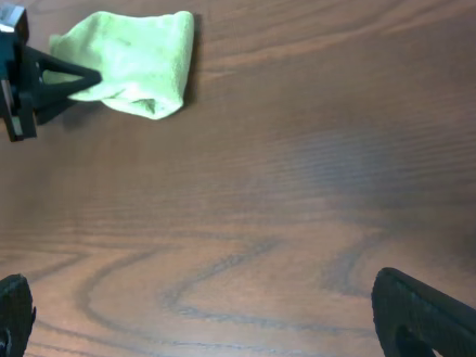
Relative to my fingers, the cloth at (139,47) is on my left.
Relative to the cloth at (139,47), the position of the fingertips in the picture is lower.
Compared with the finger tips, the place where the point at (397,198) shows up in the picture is higher.
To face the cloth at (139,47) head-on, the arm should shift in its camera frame up.
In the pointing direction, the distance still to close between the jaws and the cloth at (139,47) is 34 cm.
